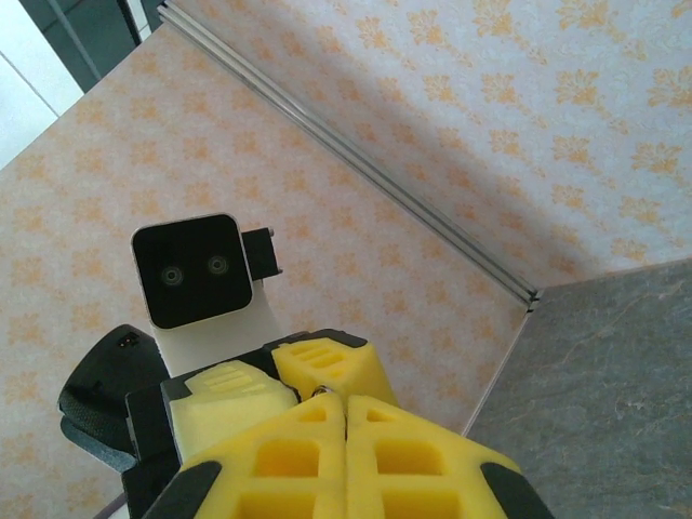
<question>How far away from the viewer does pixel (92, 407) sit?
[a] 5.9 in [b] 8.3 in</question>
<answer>[b] 8.3 in</answer>
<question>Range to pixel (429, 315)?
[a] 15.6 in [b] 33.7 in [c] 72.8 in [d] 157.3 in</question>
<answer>[b] 33.7 in</answer>
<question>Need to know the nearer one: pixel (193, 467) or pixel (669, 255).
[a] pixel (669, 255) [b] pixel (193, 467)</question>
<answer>[b] pixel (193, 467)</answer>
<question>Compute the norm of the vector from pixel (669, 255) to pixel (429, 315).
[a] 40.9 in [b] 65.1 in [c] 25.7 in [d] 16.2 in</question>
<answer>[d] 16.2 in</answer>
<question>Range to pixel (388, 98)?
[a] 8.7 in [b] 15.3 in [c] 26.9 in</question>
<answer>[c] 26.9 in</answer>
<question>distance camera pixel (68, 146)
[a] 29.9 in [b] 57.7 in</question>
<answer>[a] 29.9 in</answer>
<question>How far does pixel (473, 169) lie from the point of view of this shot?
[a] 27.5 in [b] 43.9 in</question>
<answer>[a] 27.5 in</answer>
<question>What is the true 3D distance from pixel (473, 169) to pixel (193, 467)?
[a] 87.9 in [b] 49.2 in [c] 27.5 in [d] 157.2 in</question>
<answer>[c] 27.5 in</answer>
